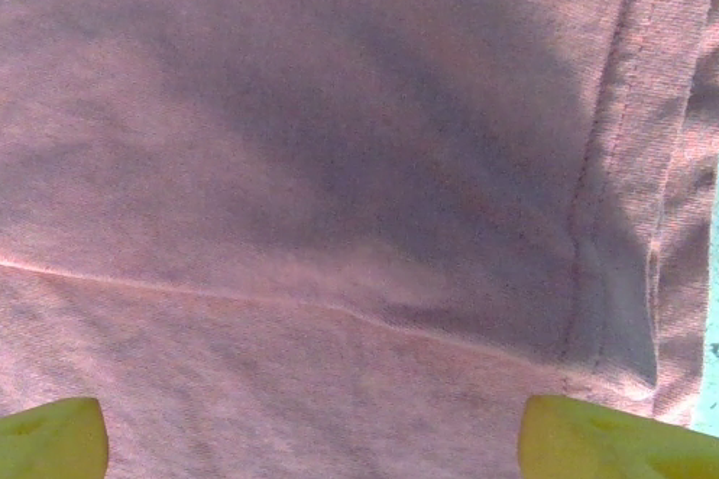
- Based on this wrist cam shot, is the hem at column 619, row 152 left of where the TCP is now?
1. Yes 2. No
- 2
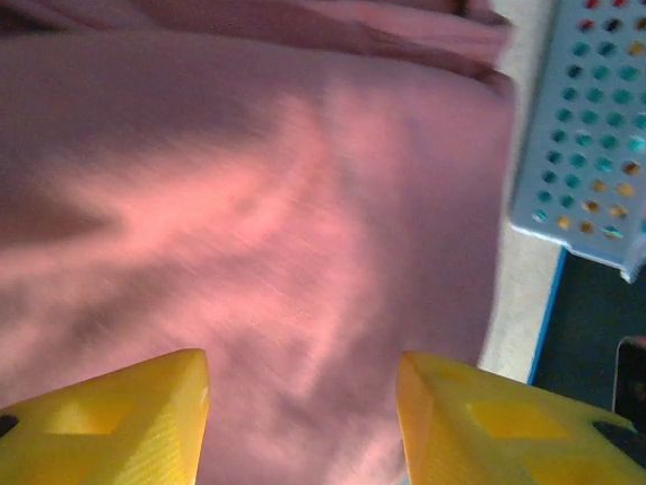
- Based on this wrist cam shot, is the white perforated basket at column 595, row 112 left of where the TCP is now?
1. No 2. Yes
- 1
